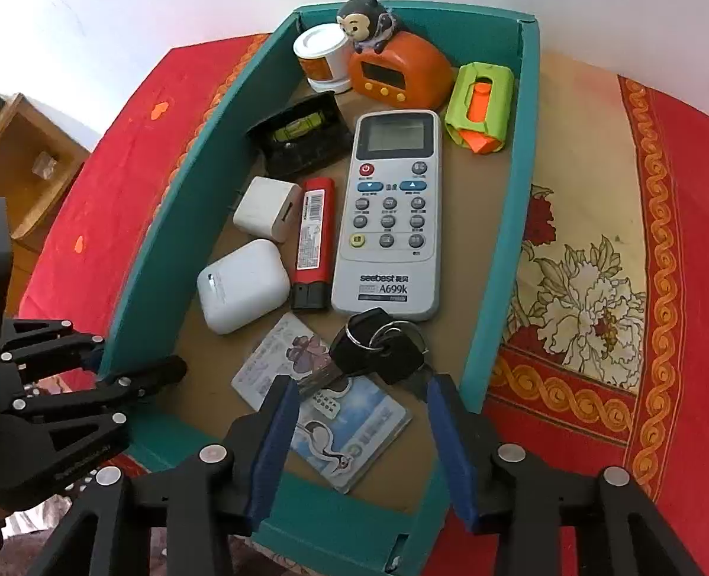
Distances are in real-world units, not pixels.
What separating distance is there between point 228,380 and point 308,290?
7.1cm

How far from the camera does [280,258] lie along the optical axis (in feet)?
0.710

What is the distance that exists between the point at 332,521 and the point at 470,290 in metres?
0.131

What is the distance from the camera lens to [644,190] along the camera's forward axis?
0.174m

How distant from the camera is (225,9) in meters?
0.286

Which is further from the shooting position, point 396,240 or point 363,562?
point 396,240

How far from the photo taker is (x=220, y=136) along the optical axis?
21.0 cm

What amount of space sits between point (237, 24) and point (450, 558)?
0.484 m

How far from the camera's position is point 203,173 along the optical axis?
0.681 ft

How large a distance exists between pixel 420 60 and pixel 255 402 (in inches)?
8.97

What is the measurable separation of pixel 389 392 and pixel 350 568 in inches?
3.56

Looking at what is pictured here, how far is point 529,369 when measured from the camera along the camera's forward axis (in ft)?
0.543

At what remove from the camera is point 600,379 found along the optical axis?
6.05 inches

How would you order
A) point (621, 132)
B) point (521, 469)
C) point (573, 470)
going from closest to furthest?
point (521, 469) → point (573, 470) → point (621, 132)

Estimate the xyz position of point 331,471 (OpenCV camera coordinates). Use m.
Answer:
(-0.012, 0.094, 0.170)

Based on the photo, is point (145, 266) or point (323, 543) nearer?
point (323, 543)

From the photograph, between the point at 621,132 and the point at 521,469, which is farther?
the point at 621,132

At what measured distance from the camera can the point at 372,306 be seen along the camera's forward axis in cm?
18.6

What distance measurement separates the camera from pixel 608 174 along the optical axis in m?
0.182

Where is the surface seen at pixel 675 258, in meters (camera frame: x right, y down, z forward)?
(0.195, -0.018, 0.157)

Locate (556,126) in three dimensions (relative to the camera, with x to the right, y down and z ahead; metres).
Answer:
(0.133, -0.107, 0.197)

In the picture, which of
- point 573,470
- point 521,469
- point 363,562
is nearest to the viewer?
point 521,469

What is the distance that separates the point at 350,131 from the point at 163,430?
0.222 m
